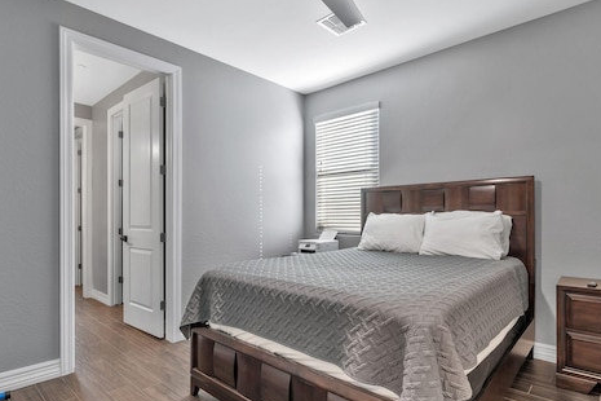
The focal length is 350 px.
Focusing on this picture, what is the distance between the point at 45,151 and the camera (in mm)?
2527

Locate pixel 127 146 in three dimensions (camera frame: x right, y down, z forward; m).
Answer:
(-1.90, -0.58, 3.87)

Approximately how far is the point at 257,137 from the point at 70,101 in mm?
1890

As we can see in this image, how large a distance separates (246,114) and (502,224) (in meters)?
2.80

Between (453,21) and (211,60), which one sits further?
(211,60)

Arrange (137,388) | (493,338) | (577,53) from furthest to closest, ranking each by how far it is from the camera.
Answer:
(577,53) > (137,388) > (493,338)

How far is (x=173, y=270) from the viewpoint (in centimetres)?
324

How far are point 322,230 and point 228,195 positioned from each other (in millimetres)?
1391

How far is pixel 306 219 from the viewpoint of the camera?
4.71 m

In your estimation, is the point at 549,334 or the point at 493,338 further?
the point at 549,334

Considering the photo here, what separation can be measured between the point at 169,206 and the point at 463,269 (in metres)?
2.56

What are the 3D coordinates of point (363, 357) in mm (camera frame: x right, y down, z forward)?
(256, 632, 1351)

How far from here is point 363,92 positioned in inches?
162

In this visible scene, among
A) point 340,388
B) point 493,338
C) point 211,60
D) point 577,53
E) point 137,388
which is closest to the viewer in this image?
point 340,388

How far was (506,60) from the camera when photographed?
3.06 meters

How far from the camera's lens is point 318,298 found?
160 cm

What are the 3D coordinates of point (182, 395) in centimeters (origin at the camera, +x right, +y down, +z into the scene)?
(-76, 127, 220)

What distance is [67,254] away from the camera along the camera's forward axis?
101 inches

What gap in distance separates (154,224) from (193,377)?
5.44ft

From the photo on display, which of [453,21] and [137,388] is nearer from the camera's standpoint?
[137,388]

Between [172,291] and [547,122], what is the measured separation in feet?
11.7

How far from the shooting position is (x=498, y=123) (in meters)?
3.07

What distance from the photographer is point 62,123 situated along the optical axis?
260 cm
